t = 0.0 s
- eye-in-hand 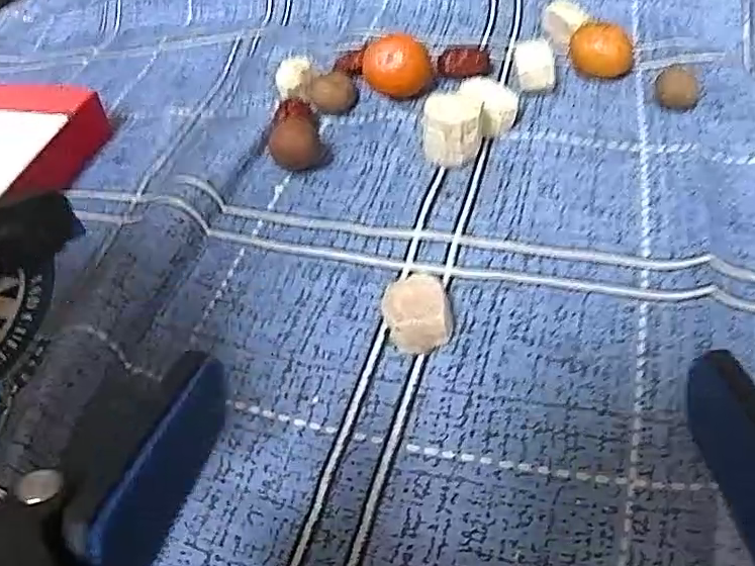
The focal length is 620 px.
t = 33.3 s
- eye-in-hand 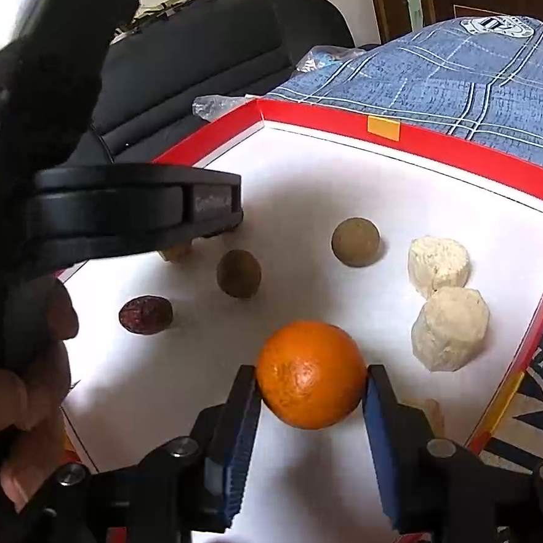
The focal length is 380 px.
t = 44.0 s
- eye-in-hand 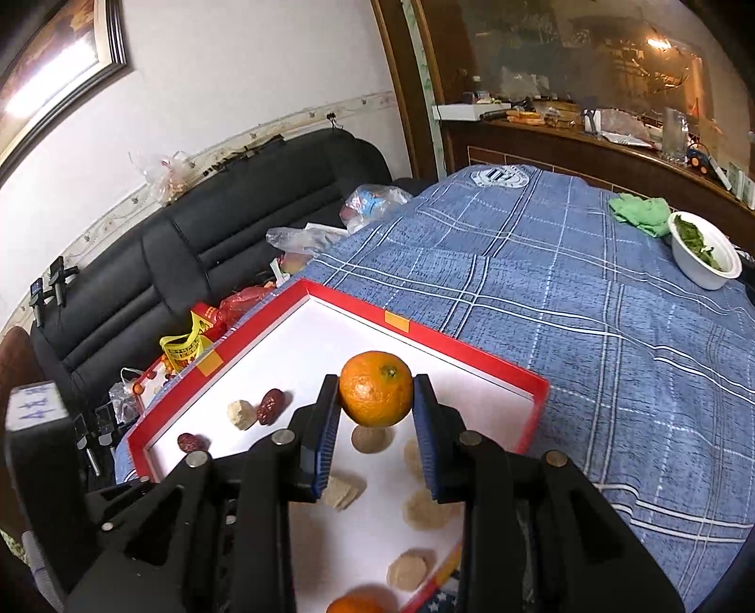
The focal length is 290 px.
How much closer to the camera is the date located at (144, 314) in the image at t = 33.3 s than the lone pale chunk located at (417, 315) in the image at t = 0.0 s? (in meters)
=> 0.027 meters
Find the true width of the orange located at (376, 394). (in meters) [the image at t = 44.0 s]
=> around 0.028 meters
